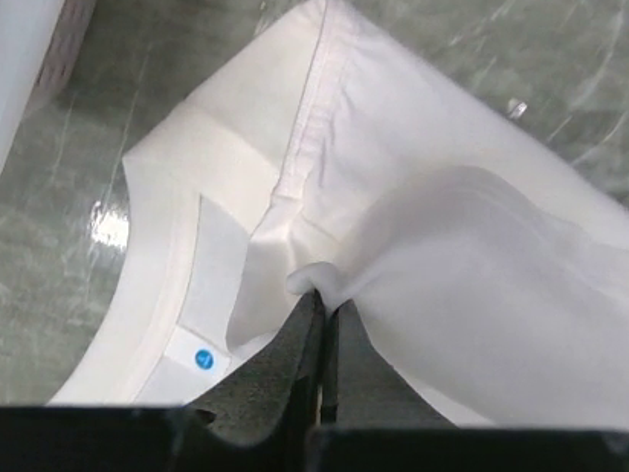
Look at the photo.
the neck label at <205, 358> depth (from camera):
258 millimetres
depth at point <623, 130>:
228 millimetres
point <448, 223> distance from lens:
224 millimetres
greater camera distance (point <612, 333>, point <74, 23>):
point <612, 333>
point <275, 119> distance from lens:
234 millimetres
